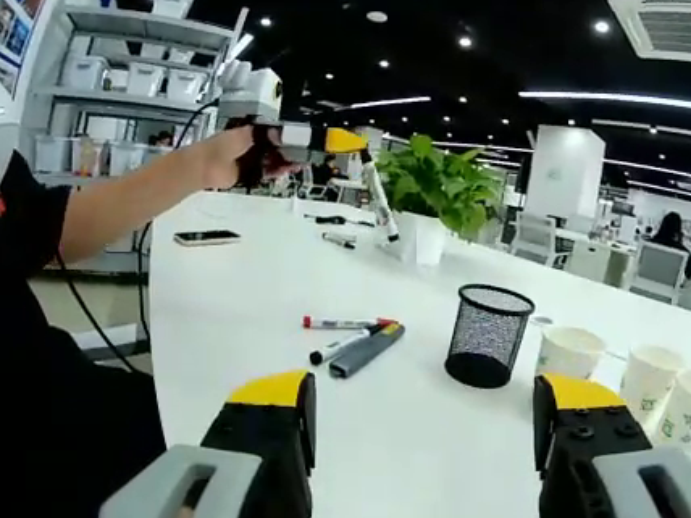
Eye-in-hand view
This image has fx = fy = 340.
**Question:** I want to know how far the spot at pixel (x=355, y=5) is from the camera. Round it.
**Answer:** 291 cm.

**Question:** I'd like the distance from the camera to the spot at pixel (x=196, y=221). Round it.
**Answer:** 94 cm.

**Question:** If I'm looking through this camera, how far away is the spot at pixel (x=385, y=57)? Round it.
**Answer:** 414 cm.

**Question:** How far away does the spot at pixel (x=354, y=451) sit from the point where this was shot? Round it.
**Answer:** 24 cm.

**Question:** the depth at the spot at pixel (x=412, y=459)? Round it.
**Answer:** 23 cm.

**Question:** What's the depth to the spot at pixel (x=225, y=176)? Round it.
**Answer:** 38 cm.

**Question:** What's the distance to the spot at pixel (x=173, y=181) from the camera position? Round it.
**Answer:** 37 cm.

